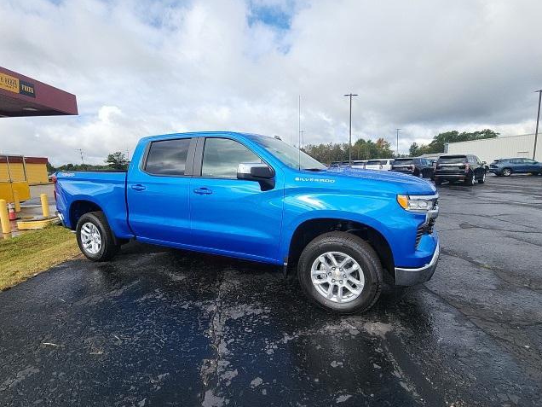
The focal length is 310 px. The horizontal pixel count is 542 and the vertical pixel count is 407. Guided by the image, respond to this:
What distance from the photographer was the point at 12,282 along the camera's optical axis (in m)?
4.05

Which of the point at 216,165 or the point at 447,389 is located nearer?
the point at 447,389

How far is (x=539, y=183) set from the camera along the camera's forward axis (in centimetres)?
1992

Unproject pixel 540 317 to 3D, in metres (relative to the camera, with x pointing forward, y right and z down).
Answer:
(2.94, 2.59, 1.10)

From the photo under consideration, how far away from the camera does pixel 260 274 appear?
13.5ft

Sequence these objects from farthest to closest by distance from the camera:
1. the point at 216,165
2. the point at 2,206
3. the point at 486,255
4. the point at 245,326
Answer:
1. the point at 2,206
2. the point at 486,255
3. the point at 216,165
4. the point at 245,326

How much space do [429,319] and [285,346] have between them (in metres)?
1.47

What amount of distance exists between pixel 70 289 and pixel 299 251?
2.86m

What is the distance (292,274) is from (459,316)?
74.5 inches

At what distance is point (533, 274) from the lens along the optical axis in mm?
4020

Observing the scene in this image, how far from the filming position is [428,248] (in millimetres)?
2958

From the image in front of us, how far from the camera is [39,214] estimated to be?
1137 centimetres

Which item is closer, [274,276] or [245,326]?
[245,326]

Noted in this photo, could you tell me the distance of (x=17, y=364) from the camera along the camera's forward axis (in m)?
2.39

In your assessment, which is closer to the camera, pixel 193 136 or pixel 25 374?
pixel 25 374

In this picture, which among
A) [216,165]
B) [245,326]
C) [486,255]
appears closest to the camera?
[245,326]

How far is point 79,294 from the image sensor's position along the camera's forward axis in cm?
362

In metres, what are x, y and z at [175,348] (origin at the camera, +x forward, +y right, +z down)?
(2.54, -0.80, 1.20)

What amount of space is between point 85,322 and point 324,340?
2292 millimetres

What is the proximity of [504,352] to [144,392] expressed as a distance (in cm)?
275

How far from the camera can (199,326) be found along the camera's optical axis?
2867 mm

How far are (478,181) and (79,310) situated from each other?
922 inches

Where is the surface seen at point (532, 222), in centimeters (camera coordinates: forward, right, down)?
(738, 631, 45)
